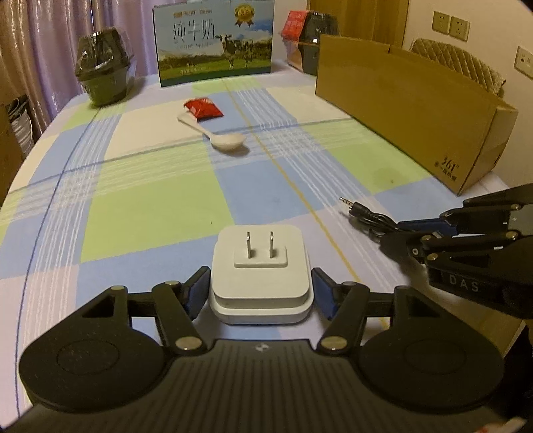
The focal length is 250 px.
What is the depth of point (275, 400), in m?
0.042
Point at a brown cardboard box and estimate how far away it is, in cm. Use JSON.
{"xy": [430, 110], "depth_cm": 24.2}
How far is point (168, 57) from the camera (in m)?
0.440
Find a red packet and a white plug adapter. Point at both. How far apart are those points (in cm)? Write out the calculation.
Red packet: pixel (202, 109), depth ≈ 35.5 cm
White plug adapter: pixel (262, 269), depth ≈ 13.7 cm
Offset across the image ≈ 21.3 cm
Depth offset = 35.5 - 13.7 = 21.8 cm
Straight-line distance = sqrt(offset across the image^2 + depth offset^2) = sqrt(21.3^2 + 21.8^2) = 30.5 cm
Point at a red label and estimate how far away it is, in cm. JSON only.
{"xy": [291, 32], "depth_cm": 52.1}
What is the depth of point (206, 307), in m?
0.157
